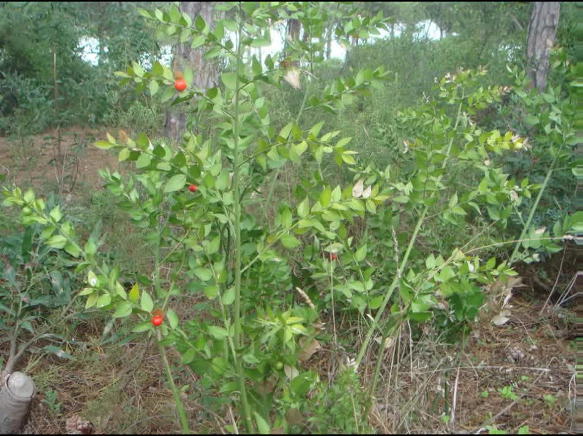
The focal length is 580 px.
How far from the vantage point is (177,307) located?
2934mm

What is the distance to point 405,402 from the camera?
227 centimetres

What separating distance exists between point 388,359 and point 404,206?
1.05 m

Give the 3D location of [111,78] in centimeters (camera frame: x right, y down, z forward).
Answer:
(-157, -122, 503)

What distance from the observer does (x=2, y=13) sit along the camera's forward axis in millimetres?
6176

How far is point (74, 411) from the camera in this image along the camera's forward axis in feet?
8.25

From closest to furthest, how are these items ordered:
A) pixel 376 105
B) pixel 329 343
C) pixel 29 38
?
pixel 329 343 < pixel 376 105 < pixel 29 38

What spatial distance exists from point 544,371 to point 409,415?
0.78 m

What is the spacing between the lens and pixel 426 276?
2324 mm

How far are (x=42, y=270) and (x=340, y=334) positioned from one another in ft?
5.19

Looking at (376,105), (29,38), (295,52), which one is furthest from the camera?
(29,38)

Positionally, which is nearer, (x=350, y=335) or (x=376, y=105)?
(x=350, y=335)

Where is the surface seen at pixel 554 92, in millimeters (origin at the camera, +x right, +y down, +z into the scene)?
(1538, -732, 3373)

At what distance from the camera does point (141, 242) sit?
11.1 feet

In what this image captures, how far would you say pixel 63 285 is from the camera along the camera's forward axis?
2.94 m

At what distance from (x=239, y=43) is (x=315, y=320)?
1.06 m

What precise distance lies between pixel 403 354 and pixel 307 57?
1334 millimetres

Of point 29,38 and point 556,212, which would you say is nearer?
point 556,212

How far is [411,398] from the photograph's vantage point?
2.21 metres

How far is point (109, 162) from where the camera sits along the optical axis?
5.07 m

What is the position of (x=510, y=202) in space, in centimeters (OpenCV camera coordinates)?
(107, -8, 282)

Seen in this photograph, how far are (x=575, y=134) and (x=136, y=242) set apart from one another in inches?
98.4

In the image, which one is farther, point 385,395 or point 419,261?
point 419,261
